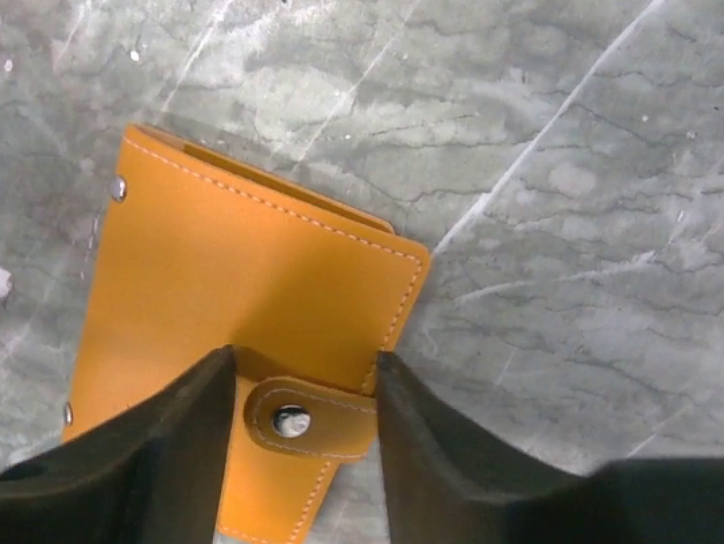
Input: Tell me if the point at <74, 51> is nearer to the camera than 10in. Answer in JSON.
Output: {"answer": true}
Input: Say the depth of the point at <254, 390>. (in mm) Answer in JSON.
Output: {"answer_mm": 145}
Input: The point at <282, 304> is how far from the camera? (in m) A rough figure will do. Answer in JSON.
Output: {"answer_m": 0.14}
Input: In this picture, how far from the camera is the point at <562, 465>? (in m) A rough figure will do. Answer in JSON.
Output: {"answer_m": 0.16}
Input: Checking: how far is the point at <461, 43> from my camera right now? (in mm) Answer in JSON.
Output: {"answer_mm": 132}
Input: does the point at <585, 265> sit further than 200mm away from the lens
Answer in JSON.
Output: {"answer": false}
